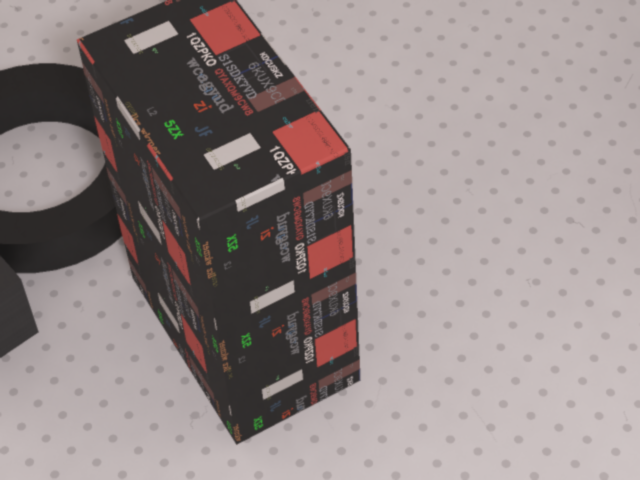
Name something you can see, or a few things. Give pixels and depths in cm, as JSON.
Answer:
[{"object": "box", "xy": [230, 206], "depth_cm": 60.2}]

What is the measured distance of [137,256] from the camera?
748 mm

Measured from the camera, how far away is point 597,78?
33.50 inches

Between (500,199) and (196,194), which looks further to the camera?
(500,199)

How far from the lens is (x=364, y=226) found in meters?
0.80

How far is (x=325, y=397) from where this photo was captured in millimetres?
744

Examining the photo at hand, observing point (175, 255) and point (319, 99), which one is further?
point (319, 99)

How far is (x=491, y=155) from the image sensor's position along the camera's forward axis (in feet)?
2.70

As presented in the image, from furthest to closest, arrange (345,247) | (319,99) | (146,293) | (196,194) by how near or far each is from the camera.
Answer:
(319,99) > (146,293) > (345,247) > (196,194)

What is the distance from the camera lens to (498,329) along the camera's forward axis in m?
0.76

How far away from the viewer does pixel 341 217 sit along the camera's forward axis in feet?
2.12

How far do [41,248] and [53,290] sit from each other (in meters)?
0.02

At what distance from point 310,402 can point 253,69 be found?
0.567 feet

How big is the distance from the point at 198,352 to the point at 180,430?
0.04m

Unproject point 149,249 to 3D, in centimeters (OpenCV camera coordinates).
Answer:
(-7.3, 0.4, 71.3)

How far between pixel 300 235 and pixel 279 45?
25.5 cm

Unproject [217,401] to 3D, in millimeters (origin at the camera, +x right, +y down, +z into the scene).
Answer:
(-45, 71, 728)

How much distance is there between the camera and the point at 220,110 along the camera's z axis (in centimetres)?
62.8
